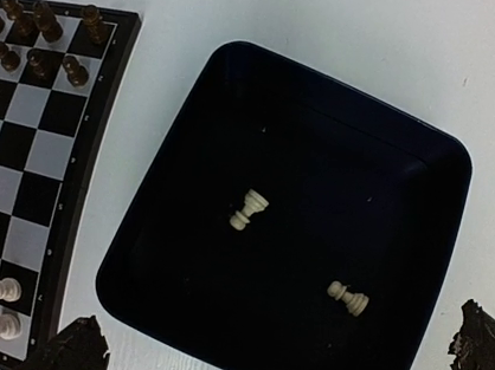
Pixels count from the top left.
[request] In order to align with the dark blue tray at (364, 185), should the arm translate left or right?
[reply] right
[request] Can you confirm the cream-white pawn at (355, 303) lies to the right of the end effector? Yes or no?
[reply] yes
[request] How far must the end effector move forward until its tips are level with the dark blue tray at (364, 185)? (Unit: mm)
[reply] 183 mm
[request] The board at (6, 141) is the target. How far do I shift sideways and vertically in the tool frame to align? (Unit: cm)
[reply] left 19.7 cm, down 2.5 cm
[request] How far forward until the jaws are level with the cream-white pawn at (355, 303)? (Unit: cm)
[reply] 11.4 cm
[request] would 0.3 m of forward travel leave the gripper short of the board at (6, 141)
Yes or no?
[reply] no
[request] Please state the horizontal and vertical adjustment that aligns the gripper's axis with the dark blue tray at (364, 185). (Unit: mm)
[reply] right 63 mm, down 71 mm
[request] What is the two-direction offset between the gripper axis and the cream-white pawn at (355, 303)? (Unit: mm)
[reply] right 51 mm, down 119 mm
